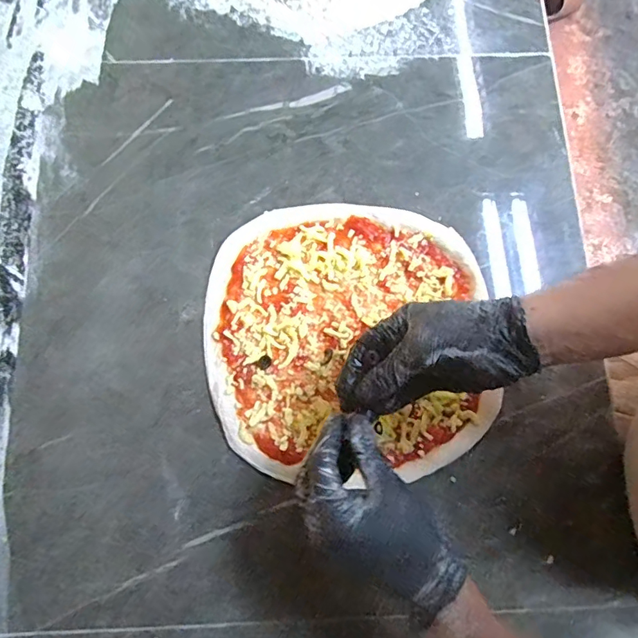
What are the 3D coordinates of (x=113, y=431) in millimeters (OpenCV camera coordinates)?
(-202, 111, 457)

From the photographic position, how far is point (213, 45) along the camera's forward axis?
554 mm

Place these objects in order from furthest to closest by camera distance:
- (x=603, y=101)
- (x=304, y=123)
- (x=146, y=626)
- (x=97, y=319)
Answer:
1. (x=603, y=101)
2. (x=304, y=123)
3. (x=97, y=319)
4. (x=146, y=626)

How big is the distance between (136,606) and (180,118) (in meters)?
0.500

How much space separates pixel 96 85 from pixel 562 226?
553 mm

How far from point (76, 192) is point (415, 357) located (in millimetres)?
413

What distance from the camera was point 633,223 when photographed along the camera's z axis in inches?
59.91

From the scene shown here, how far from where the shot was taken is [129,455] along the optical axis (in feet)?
1.489

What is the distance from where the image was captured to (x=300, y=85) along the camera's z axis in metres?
0.546

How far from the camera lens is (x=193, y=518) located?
1.446 feet

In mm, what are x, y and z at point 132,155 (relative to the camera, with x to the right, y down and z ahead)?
(-208, -182, 520)

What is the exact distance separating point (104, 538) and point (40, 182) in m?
0.380

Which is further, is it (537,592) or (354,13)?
(354,13)

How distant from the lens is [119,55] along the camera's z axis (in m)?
0.551

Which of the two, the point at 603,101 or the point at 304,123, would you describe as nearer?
the point at 304,123

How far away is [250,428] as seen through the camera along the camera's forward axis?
451mm

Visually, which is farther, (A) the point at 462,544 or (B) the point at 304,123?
(B) the point at 304,123

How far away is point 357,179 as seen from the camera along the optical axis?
520 millimetres

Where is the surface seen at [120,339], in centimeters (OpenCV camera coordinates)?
(-20.2, 2.1, 47.3)

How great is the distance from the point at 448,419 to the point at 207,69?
1.562ft

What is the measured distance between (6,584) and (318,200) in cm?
48.0

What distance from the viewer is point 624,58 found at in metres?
1.658

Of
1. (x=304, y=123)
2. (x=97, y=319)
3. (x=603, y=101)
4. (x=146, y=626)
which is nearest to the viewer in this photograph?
(x=146, y=626)
